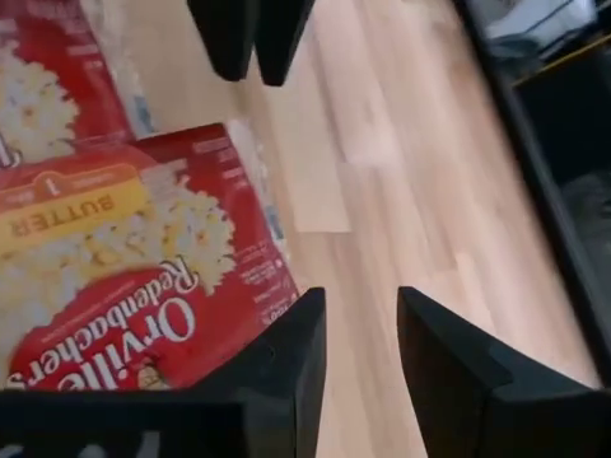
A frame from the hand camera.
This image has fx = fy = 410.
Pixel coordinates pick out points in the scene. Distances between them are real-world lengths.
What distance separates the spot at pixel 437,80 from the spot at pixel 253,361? 15.7 in
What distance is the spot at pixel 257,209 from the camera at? 8.0 in
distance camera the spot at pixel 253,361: 2.6 in
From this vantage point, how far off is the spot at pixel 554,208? 15.8 in
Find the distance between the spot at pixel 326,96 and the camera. 11.8 in
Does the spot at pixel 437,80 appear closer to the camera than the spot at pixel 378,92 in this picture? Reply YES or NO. NO
